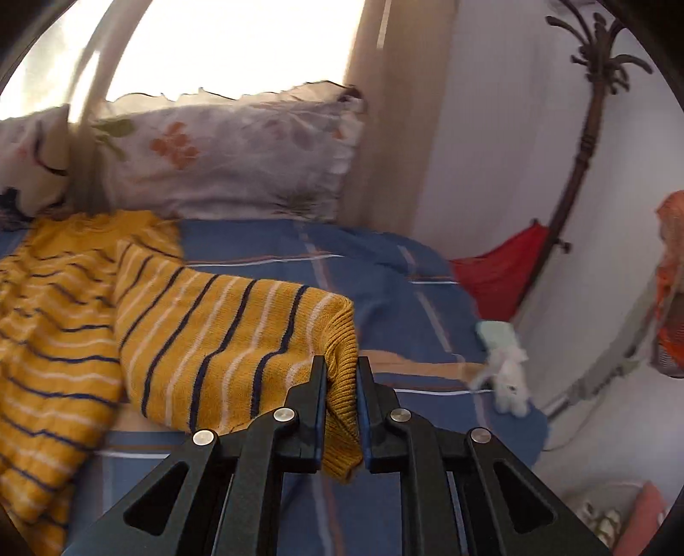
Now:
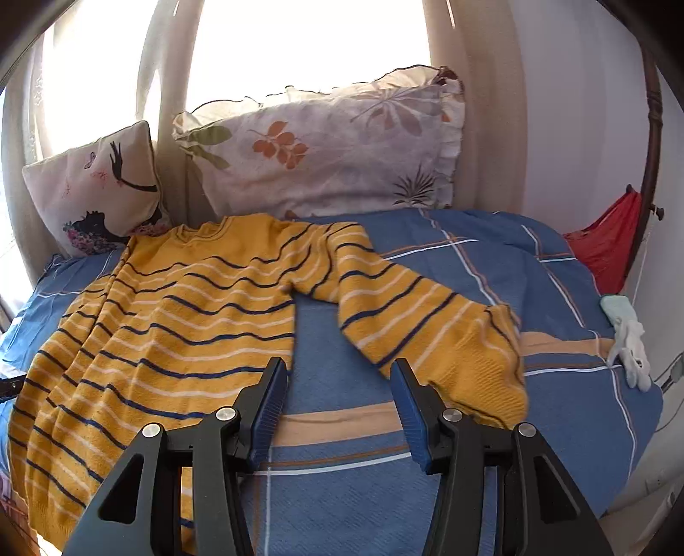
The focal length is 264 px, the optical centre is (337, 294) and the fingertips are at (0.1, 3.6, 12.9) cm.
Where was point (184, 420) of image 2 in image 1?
[49, 398]
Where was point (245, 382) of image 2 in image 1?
[97, 369]
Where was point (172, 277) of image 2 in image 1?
[59, 265]
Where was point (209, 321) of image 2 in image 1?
[79, 311]
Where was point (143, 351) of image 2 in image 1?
[27, 333]
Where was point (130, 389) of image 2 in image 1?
[13, 367]
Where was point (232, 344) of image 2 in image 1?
[92, 334]
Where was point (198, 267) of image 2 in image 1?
[80, 258]
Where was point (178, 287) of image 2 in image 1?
[61, 275]
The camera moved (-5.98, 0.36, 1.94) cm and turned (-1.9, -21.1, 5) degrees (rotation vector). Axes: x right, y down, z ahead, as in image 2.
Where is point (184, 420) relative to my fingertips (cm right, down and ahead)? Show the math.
Same point in image 1: (49, 398)
Lens distortion: too large to triangulate
Depth by eye ≈ 15.8 cm
Right of the camera ≈ -11.7 cm
Down from the camera ≈ 9.6 cm
Offset = (right, down, depth) - fingertips = (-11.7, 9.6, 15.8) - (0.1, 3.6, 12.9) = (-11.8, 6.0, 2.9) cm
Between the fingers? no
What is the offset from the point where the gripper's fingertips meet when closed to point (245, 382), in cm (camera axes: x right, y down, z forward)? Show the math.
Same point in image 1: (97, 369)
Lens distortion: too large to triangulate
Depth by eye ≈ 18.2 cm
Right of the camera ≈ -7.0 cm
Down from the camera ≈ 6.6 cm
Offset = (right, down, depth) - fingertips = (-7.0, 6.6, 18.2) - (0.1, 3.6, 12.9) = (-7.1, 3.0, 5.3) cm
Between the fingers? no
